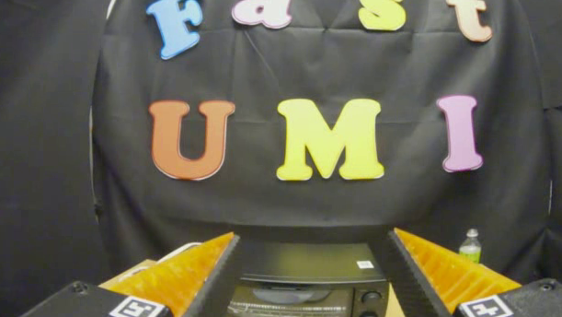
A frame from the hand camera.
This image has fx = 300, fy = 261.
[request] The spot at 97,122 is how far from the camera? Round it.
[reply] Approximately 1.05m.
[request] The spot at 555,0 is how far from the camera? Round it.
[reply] Approximately 0.65m.
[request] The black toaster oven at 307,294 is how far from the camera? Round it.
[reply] Approximately 0.51m.
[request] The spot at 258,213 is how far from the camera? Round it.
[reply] Approximately 0.97m.
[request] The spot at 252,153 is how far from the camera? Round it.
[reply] Approximately 1.01m.
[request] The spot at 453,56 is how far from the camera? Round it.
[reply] Approximately 0.95m.
